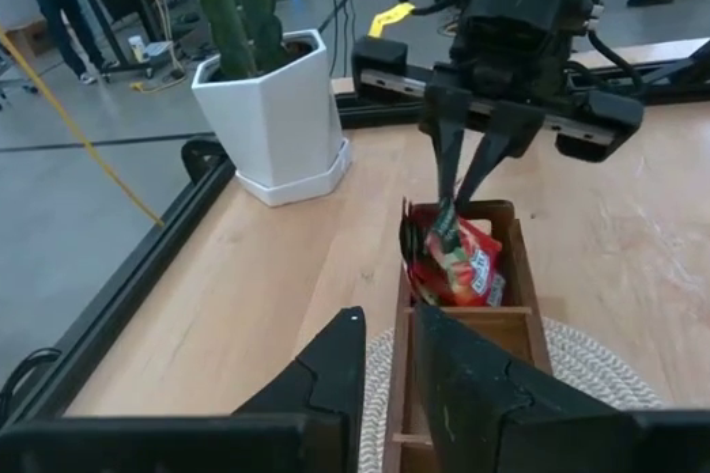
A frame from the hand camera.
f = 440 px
> The wooden tray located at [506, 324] is to the right of the end effector, true?
yes
> In the gripper's own frame, what's the up/down move from the current aim to the wooden tray, in cm?
down: 7.0 cm
> Tell me how much farther the gripper must advance to line up with the wooden tray. Give it in cm.
11.3 cm
